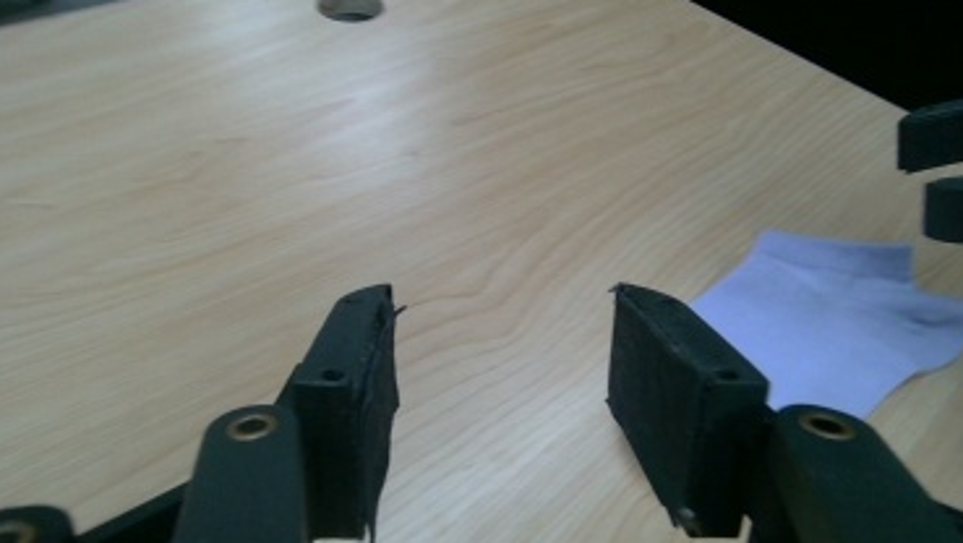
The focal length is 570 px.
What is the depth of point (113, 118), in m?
0.32
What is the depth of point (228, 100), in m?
0.33
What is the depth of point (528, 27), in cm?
41.3
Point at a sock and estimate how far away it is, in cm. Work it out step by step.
Position in the image: (820, 309)
Edges: (758, 242), (898, 382)
Size in the image = √((898 − 758)² + (382 − 242)²) = 198 px
Real size ≈ 8.7 cm
Distance = focal length × real size / size in the image = 570 × 8.7 / 198 = 25.0 cm
